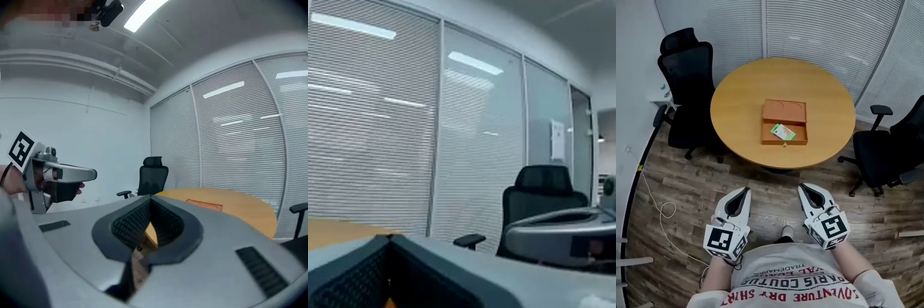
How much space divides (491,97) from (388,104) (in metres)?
1.059

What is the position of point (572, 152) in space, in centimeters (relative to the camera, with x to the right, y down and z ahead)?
(156.2, 0.1, 306.3)

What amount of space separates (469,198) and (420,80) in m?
1.064

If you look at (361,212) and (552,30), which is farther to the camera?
(552,30)

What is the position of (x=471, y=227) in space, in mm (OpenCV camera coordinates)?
(102, 645, 1902)

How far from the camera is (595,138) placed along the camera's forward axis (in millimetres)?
3671

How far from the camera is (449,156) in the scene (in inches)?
68.94

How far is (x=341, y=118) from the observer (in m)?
1.223

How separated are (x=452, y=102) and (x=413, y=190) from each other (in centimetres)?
78.9

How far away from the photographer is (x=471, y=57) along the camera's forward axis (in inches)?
76.88

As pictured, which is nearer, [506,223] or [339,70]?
[339,70]

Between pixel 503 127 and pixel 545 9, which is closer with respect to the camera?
pixel 503 127

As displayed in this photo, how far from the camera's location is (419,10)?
1.579 m

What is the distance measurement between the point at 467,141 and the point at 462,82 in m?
0.515

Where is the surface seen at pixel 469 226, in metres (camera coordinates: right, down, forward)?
(0.076, 0.627, 1.884)

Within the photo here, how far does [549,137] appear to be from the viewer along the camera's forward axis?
2.695 meters

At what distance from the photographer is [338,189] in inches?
47.79

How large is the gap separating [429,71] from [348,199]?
116.5 cm

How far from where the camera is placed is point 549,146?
8.806 feet

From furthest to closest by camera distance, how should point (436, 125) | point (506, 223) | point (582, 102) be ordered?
point (582, 102) → point (436, 125) → point (506, 223)

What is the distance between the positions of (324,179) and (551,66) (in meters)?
3.008

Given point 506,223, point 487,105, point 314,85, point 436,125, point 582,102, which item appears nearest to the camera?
point 314,85

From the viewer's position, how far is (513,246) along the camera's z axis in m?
0.183
